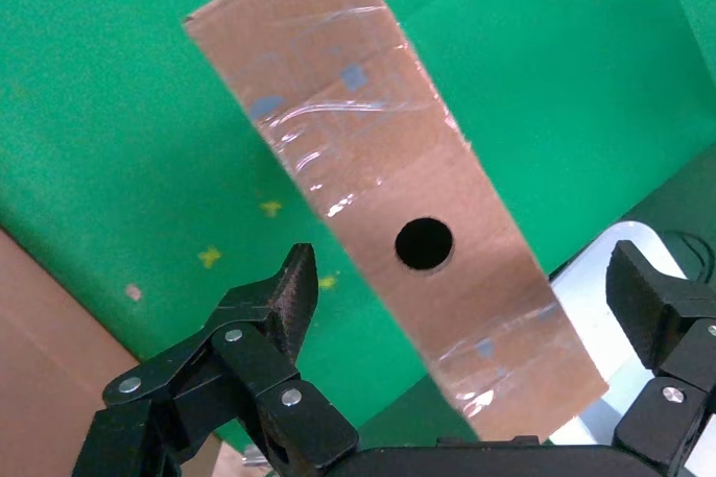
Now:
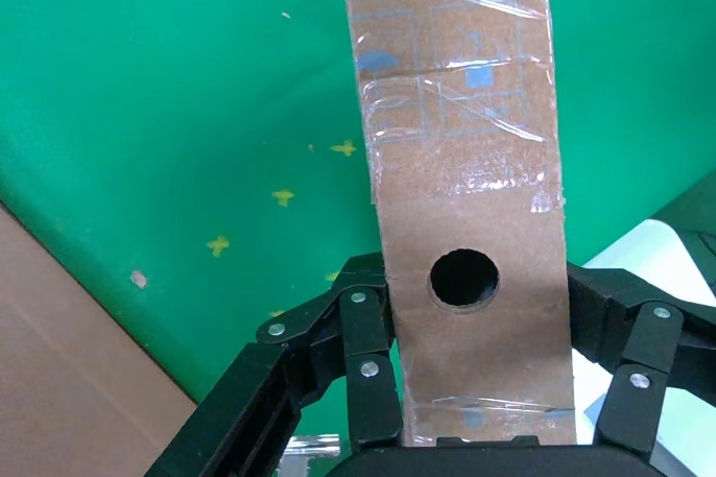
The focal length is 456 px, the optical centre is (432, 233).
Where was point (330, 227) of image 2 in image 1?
[316, 236]
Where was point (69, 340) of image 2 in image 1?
[67, 353]
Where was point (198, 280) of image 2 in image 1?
[191, 292]
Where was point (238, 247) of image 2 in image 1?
[230, 257]
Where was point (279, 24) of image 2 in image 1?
hidden
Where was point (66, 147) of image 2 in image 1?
[61, 169]
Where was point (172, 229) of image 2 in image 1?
[164, 243]
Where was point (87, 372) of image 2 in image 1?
[85, 382]
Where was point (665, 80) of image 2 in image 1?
[628, 86]
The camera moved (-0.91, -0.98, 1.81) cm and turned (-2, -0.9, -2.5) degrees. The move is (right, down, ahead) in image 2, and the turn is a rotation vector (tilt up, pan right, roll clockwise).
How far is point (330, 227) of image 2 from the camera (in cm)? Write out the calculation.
In image 1: (316, 236)
Lens distortion: small
Corrected for the turn = (316, 236) rotated by (2, 0.9, 2.5) degrees = (324, 215)
Parallax in y = 215 - 227 = -12 px
Pixels from centre = 215 - 233 = -18 px
Depth = (focal length * move down - pixels from centre * move ahead) / parallax = (456 * (-0.98) - (-18) * 1.81) / (-12) = (-446.88 - (-32.58)) / (-12) = -414.3 / (-12) = 34.5 cm
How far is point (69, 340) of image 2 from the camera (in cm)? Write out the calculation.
In image 1: (67, 353)
Lens distortion: small
Corrected for the turn = (67, 353) rotated by (2, 0.9, 2.5) degrees = (77, 319)
Parallax in y = 319 - 340 = -21 px
Pixels from centre = 319 - 233 = 86 px
Depth = (focal length * move down - pixels from centre * move ahead) / parallax = (456 * (-0.98) - 86 * 1.81) / (-21) = (-446.88 - 155.66) / (-21) = -602.54 / (-21) = 28.7 cm
